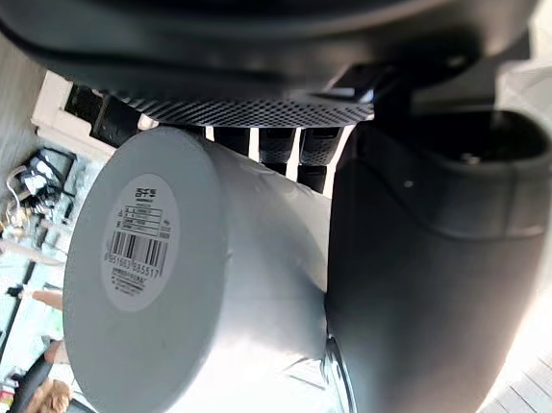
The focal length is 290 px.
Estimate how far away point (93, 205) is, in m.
0.09
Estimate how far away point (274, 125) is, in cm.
8.4
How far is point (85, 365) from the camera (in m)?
0.07
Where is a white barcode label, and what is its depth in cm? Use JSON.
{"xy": [142, 230], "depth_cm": 6.8}
